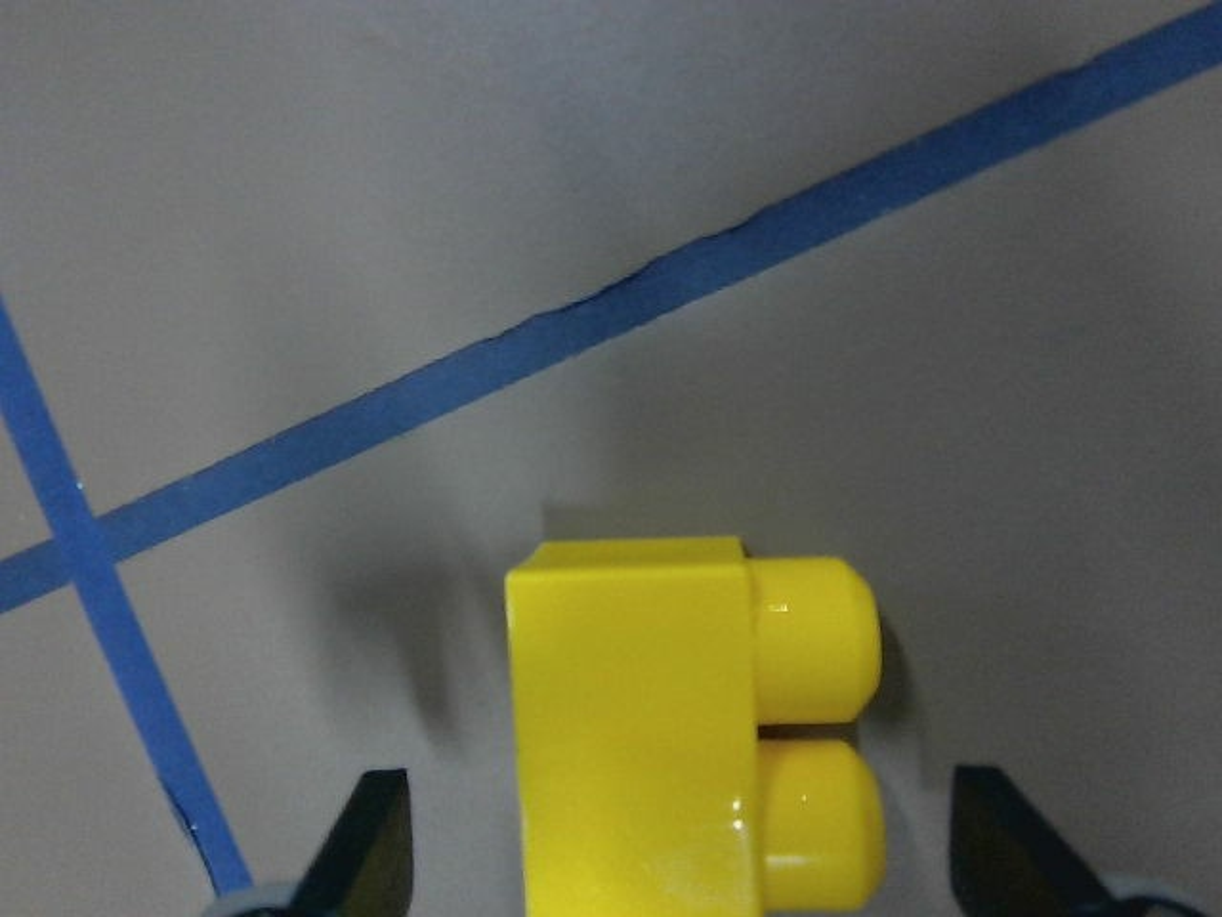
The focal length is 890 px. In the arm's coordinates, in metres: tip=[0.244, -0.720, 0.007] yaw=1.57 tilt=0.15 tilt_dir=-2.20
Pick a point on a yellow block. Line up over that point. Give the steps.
Yellow block: at (655, 650)
Where the gripper would land: (684, 779)
Gap right in the image ≈ -0.002 m
Gap up in the image ≈ 0.029 m
Image right, in the arm's axes = (cos(yaw), sin(yaw)) = (cos(1.57), sin(1.57)) = (0.001, 1.000)
Image up, in the arm's axes = (-sin(yaw), cos(yaw)) = (-1.000, 0.001)
Move = gap right * image right + gap up * image up = -0.002 * (0.001, 1.000) + 0.029 * (-1.000, 0.001) = (-0.029, -0.002) m
Target = tip + move = (0.244, -0.720) + (-0.029, -0.002) = (0.215, -0.722) m
Length of the move = sqrt((-0.029)^2 + (-0.002)^2) = 0.029 m
Lined up to begin with (within 0.02 m)? 0.029 >= 0.02, so no
